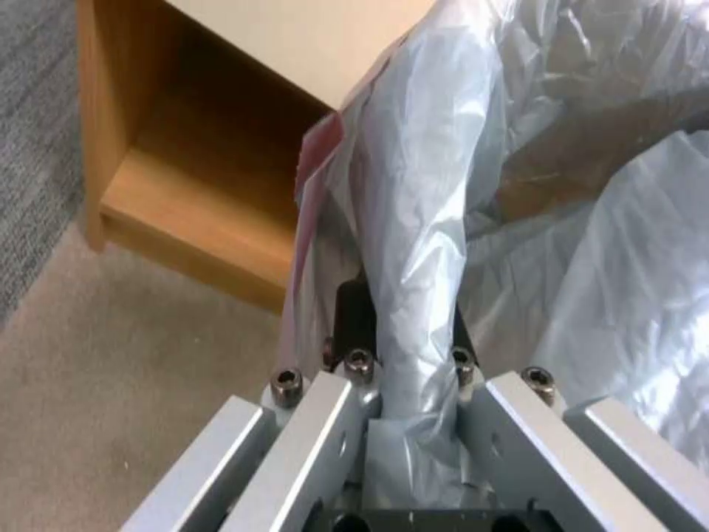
The spot at pixel (113,268) has a depth from the camera of 42.3 cm.
The camera is separated from the spot at pixel (3,342) by 34.7 cm.
The range from the camera to the spot at pixel (116,38) is 30.6 cm.
Straight-line distance, the spot at pixel (3,342) to the spot at pixel (31,354): 2.4 cm.
The z-distance from the camera to the spot at pixel (31,354) is 35.3 cm.
The spot at pixel (119,496) sits 33.9 cm from the camera.
Measured point to point, the spot at pixel (13,244) and the spot at pixel (113,268) are 9.3 cm apart.
